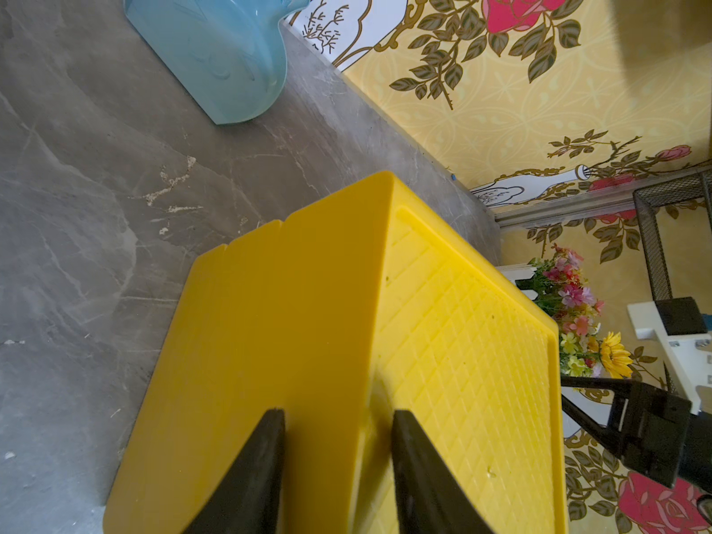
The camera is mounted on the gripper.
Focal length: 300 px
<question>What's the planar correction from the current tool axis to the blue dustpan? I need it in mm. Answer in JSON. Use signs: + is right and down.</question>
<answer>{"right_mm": -117, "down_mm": -136}</answer>
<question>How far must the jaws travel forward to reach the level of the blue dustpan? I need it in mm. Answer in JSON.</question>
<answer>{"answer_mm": 299}</answer>
